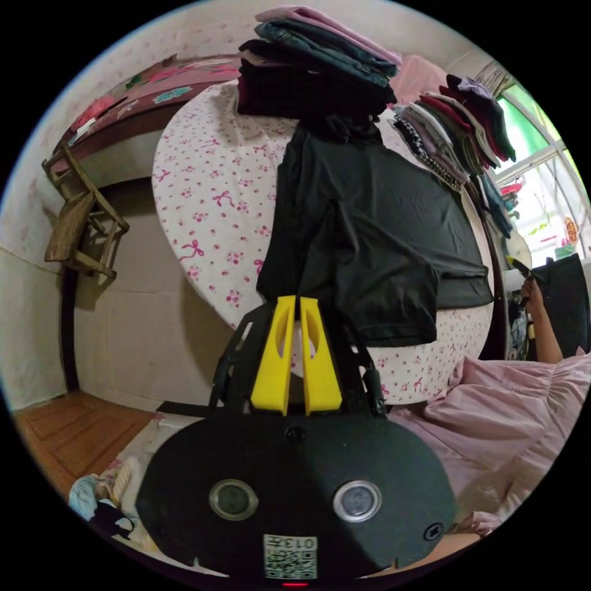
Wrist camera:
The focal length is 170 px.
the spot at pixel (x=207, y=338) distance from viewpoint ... 40 inches
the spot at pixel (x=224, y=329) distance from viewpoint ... 42 inches
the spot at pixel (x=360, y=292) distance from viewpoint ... 11 inches
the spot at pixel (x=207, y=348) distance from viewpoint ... 40 inches
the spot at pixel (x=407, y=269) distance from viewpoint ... 12 inches
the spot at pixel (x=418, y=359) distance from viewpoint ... 11 inches
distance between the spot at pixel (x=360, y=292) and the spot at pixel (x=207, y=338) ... 41 inches
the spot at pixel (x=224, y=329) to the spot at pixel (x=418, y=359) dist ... 41 inches
